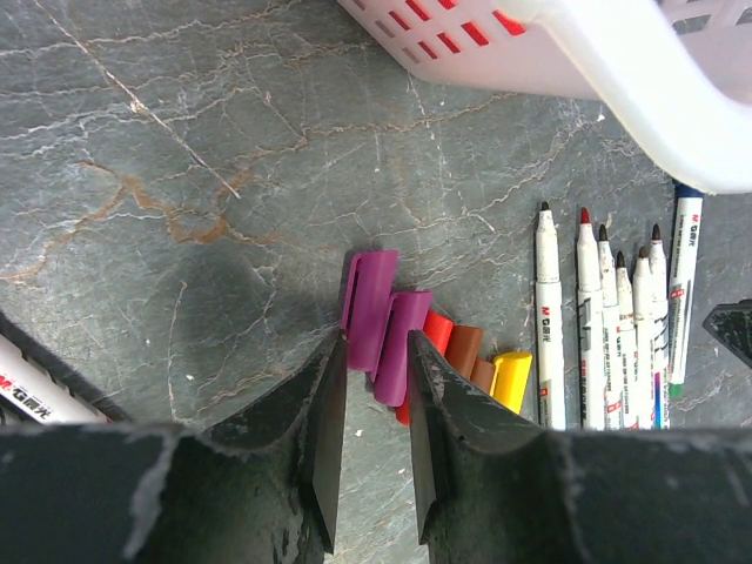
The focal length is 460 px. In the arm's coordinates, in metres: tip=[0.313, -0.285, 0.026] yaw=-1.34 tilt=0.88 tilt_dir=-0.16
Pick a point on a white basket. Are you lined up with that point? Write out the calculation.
White basket: pixel (617, 52)
Going straight down, the gripper lands at: (369, 337)
Error right in the image ≈ -0.008 m (measured in the arm's xy plane; from this camera angle, the point appears right of the landing spot)
Error up in the image ≈ 0.055 m
Image right, in the arm's axes = (cos(yaw), sin(yaw)) = (cos(-1.34), sin(-1.34)) = (0.229, -0.973)
Image up, in the arm's axes = (-sin(yaw), cos(yaw)) = (0.973, 0.229)
Move = error right * image right + error up * image up = -0.008 * (0.229, -0.973) + 0.055 * (0.973, 0.229) = (0.052, 0.020) m
New position = tip + move = (0.313, -0.285) + (0.052, 0.020) = (0.365, -0.265) m
Distance to move = sqrt(0.052^2 + 0.020^2) = 0.056 m
Lined up (within 0.02 m)? 0.056 >= 0.02, so no
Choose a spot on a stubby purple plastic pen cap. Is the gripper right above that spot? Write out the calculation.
Stubby purple plastic pen cap: pixel (371, 269)
Going straight down, the gripper lands at: (369, 337)
Error right in the image ≈ 0.000 m
Error up in the image ≈ 0.023 m
Image right, in the arm's axes = (cos(yaw), sin(yaw)) = (cos(-1.34), sin(-1.34)) = (0.229, -0.973)
Image up, in the arm's axes = (-sin(yaw), cos(yaw)) = (0.973, 0.229)
Move = error right * image right + error up * image up = 0.000 * (0.229, -0.973) + 0.023 * (0.973, 0.229) = (0.022, 0.005) m
New position = tip + move = (0.313, -0.285) + (0.022, 0.005) = (0.335, -0.280) m
Distance to move = sqrt(0.022^2 + 0.005^2) = 0.023 m
Lined up (within 0.02 m)? 0.023 >= 0.02, so no
